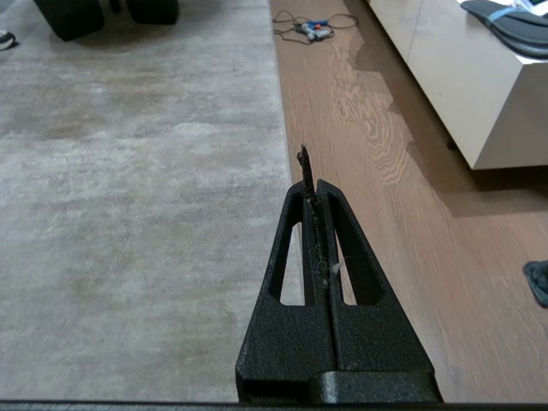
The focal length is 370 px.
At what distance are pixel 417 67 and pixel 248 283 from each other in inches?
37.16

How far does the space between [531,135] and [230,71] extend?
43.43 inches

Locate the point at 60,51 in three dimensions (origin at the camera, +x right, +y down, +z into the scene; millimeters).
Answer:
(-963, -697, 1686)

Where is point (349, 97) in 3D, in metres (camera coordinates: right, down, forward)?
(0.285, -0.406, 1.396)

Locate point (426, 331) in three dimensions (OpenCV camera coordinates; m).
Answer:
(0.328, 0.271, 0.782)

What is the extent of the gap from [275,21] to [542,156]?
1.39m

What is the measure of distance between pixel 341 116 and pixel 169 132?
0.60 m

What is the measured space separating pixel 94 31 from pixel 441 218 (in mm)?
1784

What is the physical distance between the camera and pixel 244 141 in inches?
48.23

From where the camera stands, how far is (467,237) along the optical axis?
945 mm

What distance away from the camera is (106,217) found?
102.2 cm

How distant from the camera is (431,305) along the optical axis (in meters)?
0.83

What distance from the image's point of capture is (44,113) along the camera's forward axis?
4.471 feet

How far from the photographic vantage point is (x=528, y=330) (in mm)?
776

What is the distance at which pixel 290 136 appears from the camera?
4.092 ft

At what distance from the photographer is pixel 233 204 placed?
1.04m

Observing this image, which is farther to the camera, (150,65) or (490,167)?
(150,65)

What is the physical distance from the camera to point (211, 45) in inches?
66.49

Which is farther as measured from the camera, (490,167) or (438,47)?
(438,47)

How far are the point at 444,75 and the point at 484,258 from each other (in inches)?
21.22

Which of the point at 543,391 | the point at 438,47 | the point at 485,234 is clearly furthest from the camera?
the point at 438,47

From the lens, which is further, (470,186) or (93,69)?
(93,69)

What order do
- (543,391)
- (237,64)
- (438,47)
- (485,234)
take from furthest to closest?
(237,64)
(438,47)
(485,234)
(543,391)
